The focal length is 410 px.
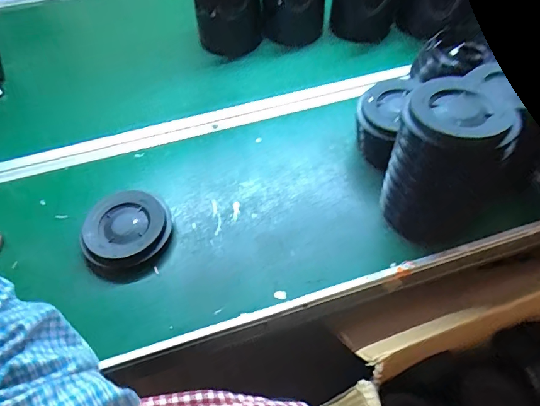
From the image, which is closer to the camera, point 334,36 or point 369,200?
point 369,200

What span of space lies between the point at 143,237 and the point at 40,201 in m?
0.193

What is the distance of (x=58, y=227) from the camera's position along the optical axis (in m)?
0.580

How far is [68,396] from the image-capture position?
238mm

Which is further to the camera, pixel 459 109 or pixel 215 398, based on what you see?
pixel 459 109

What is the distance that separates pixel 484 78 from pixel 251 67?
0.463m

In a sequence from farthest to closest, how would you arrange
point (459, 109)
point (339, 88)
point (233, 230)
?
point (339, 88)
point (233, 230)
point (459, 109)

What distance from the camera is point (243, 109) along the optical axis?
28.08 inches

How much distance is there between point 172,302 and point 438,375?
1.434ft

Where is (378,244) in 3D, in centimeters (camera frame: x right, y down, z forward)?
(15.1, 5.7, 57.3)

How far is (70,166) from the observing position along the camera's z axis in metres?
0.654

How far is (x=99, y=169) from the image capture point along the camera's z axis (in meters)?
0.636

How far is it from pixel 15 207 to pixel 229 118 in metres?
0.359

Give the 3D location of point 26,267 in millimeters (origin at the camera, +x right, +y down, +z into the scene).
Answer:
(-320, 85, 542)

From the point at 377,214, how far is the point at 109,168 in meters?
0.415

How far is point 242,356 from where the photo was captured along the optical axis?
2.112 ft

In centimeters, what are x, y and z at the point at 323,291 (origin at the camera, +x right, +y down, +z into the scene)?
(6.8, 11.2, 52.3)

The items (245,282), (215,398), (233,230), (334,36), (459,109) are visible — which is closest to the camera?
(215,398)

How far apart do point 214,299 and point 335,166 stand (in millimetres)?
278

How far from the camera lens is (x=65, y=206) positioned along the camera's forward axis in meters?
0.603

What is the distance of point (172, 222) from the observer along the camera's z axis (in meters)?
0.578

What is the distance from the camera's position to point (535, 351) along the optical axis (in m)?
0.660

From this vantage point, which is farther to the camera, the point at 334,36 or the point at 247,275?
the point at 334,36
